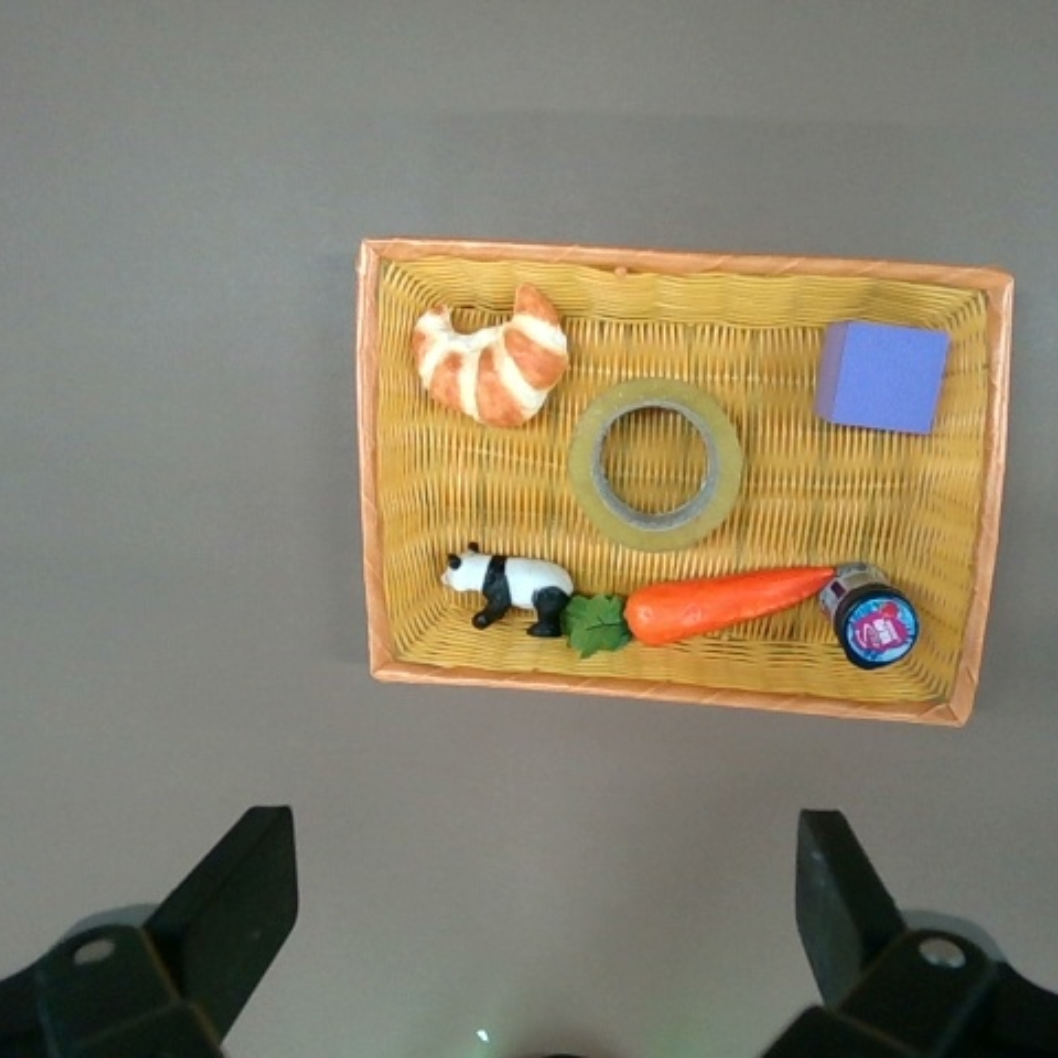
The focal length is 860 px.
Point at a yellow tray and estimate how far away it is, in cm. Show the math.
Position in the image: (717, 320)
Opposite edges: (361, 458), (999, 498)
Size in pixels = sqrt((999 - 361)^2 + (498 - 458)^2) = 639 px
True size: about 39.7 cm
Distance from the camera = focal length * true size / size in pixels = 860 * 39.7 / 639 = 53.4 cm
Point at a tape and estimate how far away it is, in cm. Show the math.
Position in the image: (629, 527)
Opposite edges: (569, 465), (741, 465)
Size in pixels = 741 - 569 = 172 px
True size: about 11.4 cm
Distance from the camera = focal length * true size / size in pixels = 860 * 11.4 / 172 = 57.0 cm
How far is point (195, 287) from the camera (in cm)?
59.6
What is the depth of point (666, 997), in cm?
66.9
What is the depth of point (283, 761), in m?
0.66
